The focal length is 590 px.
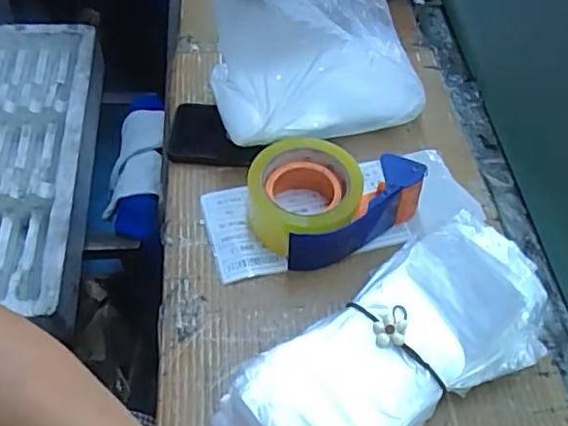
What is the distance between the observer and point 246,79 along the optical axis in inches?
22.36

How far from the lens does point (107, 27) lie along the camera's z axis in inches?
55.20

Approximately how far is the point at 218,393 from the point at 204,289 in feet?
0.31

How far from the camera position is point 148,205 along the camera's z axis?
0.91 meters

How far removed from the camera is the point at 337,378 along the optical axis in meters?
0.44

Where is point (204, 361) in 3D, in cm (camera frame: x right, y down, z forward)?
(-6.4, 11.9, 48.8)

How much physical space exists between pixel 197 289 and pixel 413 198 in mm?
215

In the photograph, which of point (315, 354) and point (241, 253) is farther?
point (241, 253)

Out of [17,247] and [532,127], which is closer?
[17,247]

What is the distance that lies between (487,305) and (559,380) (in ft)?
0.32

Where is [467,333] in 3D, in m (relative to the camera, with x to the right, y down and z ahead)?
(0.145, 0.096, 0.462)

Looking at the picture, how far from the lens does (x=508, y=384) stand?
47.5 centimetres

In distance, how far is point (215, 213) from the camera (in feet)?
1.87

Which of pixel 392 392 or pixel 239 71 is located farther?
pixel 239 71

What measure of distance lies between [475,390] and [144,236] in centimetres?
55.1

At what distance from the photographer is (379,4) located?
0.66m

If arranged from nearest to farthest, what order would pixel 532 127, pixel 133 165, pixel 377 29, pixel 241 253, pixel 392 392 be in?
1. pixel 392 392
2. pixel 241 253
3. pixel 377 29
4. pixel 133 165
5. pixel 532 127

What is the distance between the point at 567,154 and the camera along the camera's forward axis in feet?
3.90

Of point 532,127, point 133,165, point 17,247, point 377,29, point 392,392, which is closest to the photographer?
point 392,392

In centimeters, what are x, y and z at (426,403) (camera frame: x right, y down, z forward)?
(10.7, 14.3, 44.1)

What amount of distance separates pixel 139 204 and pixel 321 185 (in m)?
0.42

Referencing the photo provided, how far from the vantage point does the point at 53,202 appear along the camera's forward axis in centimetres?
78.4

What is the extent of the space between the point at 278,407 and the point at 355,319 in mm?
93
